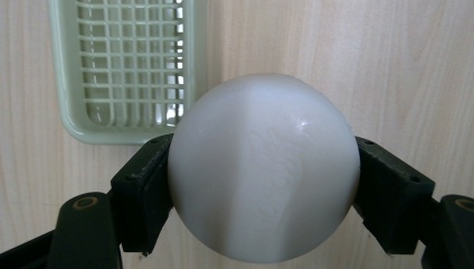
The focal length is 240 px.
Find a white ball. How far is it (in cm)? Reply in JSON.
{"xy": [264, 158], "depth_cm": 7.3}
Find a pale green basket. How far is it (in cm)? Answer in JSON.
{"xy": [129, 44], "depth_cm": 15.4}
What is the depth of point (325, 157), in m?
0.07
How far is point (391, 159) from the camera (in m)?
0.08
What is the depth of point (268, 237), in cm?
7.7
